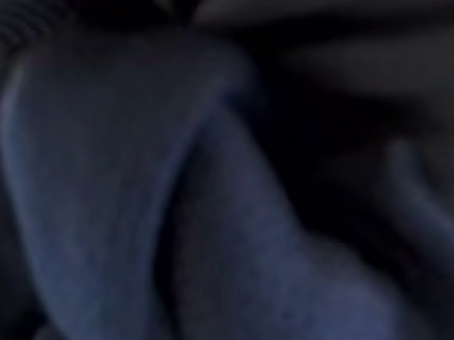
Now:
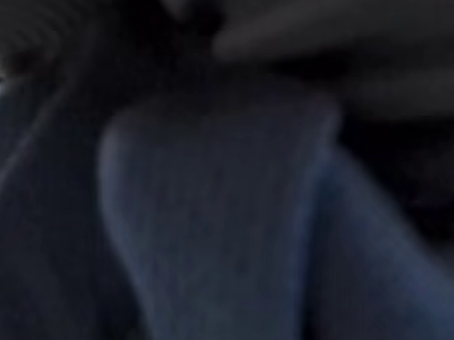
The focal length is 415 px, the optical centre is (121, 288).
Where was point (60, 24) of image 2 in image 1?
on the gripper
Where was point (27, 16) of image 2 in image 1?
on the gripper
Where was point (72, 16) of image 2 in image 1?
on the gripper
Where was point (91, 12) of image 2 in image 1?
on the gripper
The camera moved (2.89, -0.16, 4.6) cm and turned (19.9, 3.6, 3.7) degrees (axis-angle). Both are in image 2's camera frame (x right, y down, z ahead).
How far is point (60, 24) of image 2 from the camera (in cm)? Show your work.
In image 1: it moves with the camera, so can't triangulate
Estimated depth ≈ 6.2 cm
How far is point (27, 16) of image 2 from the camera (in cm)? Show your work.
In image 1: it moves with the camera, so can't triangulate
Estimated depth ≈ 6.1 cm
